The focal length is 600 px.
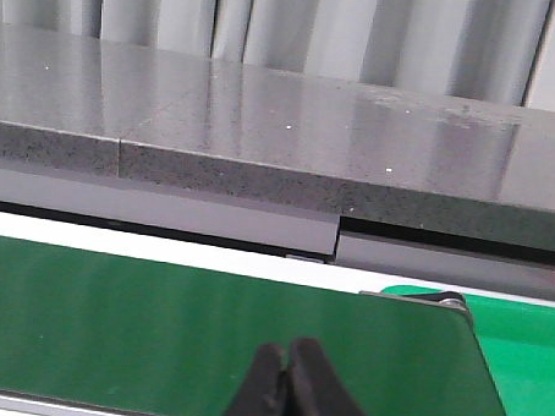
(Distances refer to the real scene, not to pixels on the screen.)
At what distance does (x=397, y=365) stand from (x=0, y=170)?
1.476 ft

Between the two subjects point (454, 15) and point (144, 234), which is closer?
point (144, 234)

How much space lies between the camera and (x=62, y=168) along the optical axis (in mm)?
592

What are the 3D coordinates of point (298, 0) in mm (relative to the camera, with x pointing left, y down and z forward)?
(-39, -372, 1090)

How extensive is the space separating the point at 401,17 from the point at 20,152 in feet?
2.427

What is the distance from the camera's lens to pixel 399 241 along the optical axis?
1.968 feet

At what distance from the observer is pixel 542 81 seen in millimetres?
1049

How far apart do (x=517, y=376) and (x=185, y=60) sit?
2.555 ft

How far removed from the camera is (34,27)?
1145mm

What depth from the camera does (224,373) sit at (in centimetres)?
31.7

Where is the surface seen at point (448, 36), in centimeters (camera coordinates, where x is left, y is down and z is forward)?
(-30.1, -30.2, 106.2)

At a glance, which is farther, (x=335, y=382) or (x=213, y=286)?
(x=213, y=286)

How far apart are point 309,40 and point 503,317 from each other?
738 mm

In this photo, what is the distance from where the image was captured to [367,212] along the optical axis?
0.570 m

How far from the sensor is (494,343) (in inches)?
19.62

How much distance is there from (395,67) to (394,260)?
2.008 ft

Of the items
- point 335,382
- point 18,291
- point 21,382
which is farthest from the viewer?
point 18,291

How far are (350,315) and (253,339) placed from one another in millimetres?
72

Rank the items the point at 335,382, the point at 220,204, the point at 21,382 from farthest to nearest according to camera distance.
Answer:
the point at 220,204 > the point at 21,382 > the point at 335,382

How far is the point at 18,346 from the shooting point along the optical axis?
1.038 feet

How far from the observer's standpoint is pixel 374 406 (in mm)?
307

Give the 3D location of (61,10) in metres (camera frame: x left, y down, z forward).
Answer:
(0.393, -0.360, 1.122)
